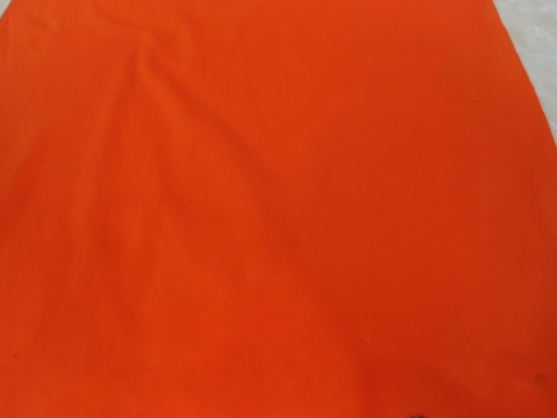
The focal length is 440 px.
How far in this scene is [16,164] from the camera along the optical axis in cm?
27.2

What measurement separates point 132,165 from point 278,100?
0.099 metres

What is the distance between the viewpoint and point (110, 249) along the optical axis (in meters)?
0.235

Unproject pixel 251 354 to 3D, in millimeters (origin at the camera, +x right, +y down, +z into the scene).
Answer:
(-11, 68, 201)

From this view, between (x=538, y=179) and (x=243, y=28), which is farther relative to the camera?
(x=243, y=28)

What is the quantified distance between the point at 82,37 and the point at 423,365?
0.341 metres

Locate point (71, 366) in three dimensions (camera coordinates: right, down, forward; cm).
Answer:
(-10.1, 7.9, 20.4)

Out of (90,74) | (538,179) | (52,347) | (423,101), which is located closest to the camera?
(52,347)

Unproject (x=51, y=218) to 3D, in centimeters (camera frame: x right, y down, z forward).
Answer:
(-13.3, 0.5, 24.9)

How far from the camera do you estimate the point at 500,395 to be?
18.0 cm

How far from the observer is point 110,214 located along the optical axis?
9.71 inches

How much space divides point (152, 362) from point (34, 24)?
321 millimetres

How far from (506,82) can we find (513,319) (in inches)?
6.31

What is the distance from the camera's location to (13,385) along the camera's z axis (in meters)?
0.201

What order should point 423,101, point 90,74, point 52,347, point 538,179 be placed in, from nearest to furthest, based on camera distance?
point 52,347 < point 538,179 < point 423,101 < point 90,74

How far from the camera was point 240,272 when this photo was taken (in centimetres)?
22.2

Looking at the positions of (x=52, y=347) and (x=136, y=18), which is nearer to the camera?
(x=52, y=347)

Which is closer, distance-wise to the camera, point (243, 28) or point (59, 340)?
point (59, 340)

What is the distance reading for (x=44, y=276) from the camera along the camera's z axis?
0.756 feet

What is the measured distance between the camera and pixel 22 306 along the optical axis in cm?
22.3

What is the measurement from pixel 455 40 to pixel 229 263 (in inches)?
8.76

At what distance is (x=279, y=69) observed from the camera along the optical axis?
0.956 ft

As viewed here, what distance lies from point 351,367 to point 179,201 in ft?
0.418
